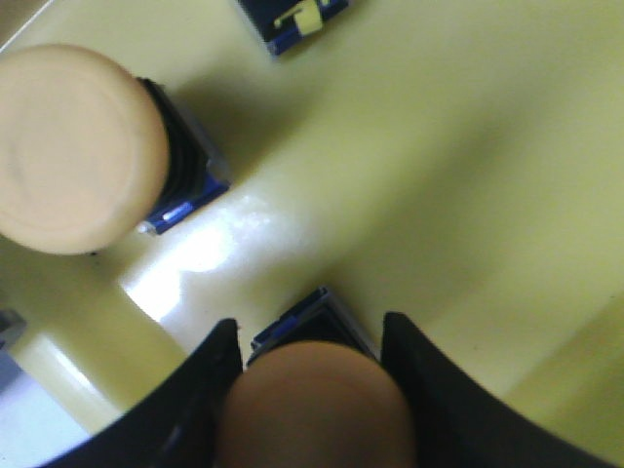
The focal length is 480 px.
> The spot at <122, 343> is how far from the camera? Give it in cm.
15.4 cm
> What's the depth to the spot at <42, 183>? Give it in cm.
8.9 cm
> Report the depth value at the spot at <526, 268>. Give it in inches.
6.6 in
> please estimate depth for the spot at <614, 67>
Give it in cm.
16.2 cm
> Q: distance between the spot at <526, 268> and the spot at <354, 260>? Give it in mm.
59 mm
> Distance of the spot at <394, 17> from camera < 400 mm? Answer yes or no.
yes
